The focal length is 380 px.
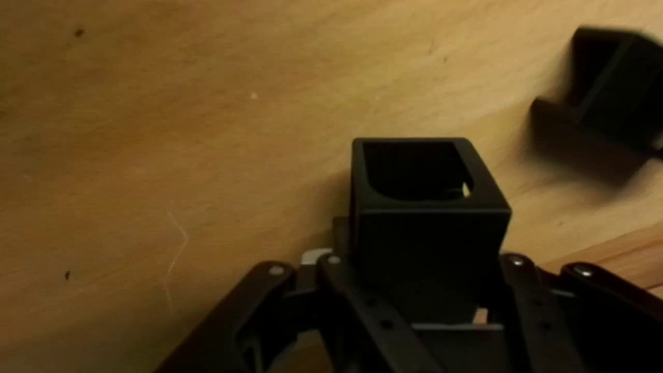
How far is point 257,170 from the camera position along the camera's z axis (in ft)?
0.566

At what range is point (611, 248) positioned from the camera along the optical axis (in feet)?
0.709

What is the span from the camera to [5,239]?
0.573 feet

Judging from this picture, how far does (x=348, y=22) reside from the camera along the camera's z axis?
148 millimetres

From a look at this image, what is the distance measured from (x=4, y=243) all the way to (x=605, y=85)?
26.3 cm

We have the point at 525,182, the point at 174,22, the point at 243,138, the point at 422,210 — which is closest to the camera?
the point at 422,210

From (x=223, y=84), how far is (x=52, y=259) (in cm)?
12.1

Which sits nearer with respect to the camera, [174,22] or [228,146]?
[174,22]

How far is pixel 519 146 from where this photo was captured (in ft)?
0.592

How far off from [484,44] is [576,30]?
1.54 inches

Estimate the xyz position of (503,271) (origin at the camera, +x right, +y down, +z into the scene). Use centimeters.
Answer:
(5.3, 2.6, 12.0)

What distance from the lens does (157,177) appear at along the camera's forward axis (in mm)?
169

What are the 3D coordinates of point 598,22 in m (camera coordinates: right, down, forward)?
(0.110, -0.069, 0.157)

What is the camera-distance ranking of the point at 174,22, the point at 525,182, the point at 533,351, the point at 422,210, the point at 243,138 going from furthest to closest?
1. the point at 525,182
2. the point at 243,138
3. the point at 174,22
4. the point at 422,210
5. the point at 533,351

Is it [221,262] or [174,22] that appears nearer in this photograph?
[174,22]

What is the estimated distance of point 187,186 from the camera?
6.80 inches

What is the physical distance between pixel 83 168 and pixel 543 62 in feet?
0.665

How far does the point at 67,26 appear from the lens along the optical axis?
0.455 feet

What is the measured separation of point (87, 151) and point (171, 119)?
3.9 cm

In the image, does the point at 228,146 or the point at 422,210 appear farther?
the point at 228,146

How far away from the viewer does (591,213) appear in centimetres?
20.3

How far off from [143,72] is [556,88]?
17.4cm

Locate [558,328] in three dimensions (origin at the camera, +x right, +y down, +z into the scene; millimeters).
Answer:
(52, 32, 87)
